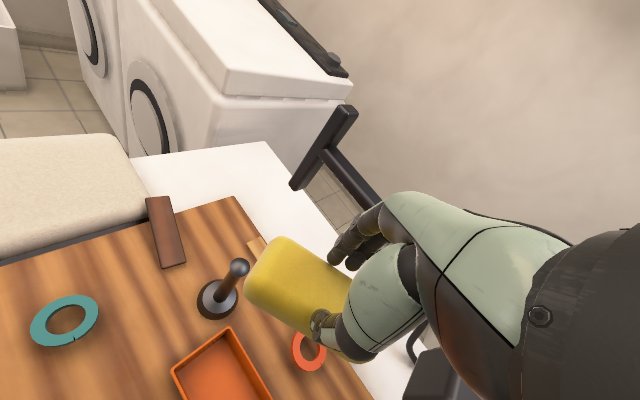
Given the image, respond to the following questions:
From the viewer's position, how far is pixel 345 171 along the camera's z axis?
1.378 feet

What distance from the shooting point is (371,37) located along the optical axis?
1.73 m

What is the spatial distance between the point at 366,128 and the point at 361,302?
2.03 m

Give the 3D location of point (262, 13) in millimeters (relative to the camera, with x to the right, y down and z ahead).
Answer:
(-243, -787, 969)

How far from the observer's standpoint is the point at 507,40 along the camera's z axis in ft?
4.23

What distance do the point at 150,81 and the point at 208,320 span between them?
0.86 meters

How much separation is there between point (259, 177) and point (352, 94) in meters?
1.60

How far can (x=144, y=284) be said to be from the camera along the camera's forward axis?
38.0 centimetres

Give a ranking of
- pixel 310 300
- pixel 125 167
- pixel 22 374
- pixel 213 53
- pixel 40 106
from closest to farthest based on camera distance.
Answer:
pixel 310 300
pixel 22 374
pixel 125 167
pixel 213 53
pixel 40 106

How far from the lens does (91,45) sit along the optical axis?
109.2 cm

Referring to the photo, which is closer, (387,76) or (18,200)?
(18,200)

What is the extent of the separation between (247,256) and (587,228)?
1867 millimetres

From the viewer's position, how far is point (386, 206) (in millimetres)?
127

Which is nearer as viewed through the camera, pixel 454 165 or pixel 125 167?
pixel 125 167

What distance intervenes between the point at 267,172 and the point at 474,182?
1.52 meters

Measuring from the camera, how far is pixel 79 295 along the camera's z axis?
1.033 feet

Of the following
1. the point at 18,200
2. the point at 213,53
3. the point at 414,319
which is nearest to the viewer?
the point at 414,319

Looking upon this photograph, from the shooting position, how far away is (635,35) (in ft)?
3.39

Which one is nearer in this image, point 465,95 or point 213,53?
point 213,53

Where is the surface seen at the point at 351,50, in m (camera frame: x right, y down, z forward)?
(0.255, -1.210, 1.858)

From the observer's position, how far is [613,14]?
1.05 meters

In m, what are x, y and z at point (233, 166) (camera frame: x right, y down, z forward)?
(-0.245, -0.095, 0.651)

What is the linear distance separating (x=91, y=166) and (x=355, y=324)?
1.846ft
